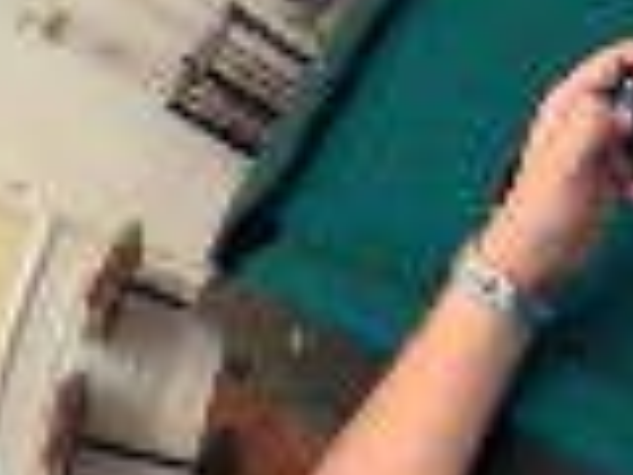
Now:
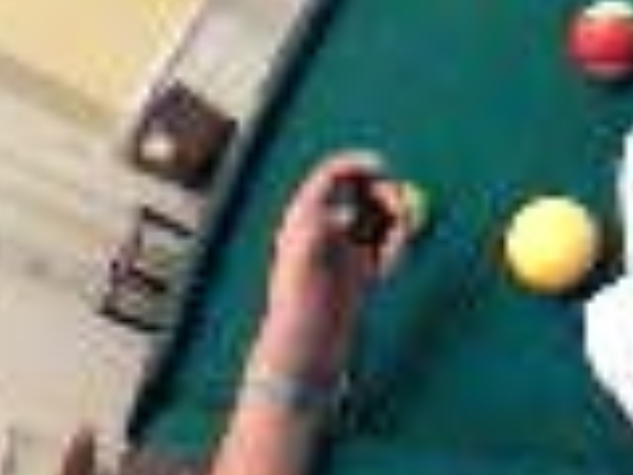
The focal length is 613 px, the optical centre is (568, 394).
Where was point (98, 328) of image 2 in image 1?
[163, 122]
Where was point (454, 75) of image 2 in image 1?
out of view
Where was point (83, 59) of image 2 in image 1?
out of view
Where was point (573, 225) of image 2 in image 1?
out of view
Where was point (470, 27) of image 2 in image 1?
out of view
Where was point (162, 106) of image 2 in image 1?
out of view
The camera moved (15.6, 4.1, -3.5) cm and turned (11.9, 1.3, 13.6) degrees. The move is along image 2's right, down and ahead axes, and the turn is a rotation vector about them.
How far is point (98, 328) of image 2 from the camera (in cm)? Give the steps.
In image 1: (163, 122)
Lens distortion: too large to triangulate
Estimated depth ≈ 222.5 cm
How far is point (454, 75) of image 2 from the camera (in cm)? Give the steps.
In image 1: out of view, so can't triangulate
Estimated depth ≈ 62.3 cm
